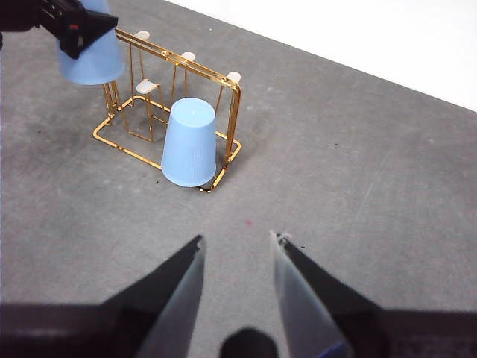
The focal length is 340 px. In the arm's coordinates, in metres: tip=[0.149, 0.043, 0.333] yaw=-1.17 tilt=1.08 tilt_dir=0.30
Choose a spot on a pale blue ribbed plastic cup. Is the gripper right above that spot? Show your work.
Pale blue ribbed plastic cup: pixel (188, 163)
Spot straight below the gripper: below the image
Gap right in the image ~ -0.034 m
Gap up in the image ~ 0.243 m
Image right, in the arm's axes = (cos(yaw), sin(yaw)) = (cos(-1.17), sin(-1.17)) = (0.390, -0.921)
Image up, in the arm's axes = (-sin(yaw), cos(yaw)) = (0.921, 0.390)
Move = gap right * image right + gap up * image up = -0.034 * (0.390, -0.921) + 0.243 * (0.921, 0.390) = (0.211, 0.126) m
Goal = tip + move = (0.149, 0.043) + (0.211, 0.126) = (0.360, 0.169) m
Length of the move = sqrt(0.211**2 + 0.126**2) = 0.246 m
Lined up (within 0.02 m)? 0.246 >= 0.02, so no
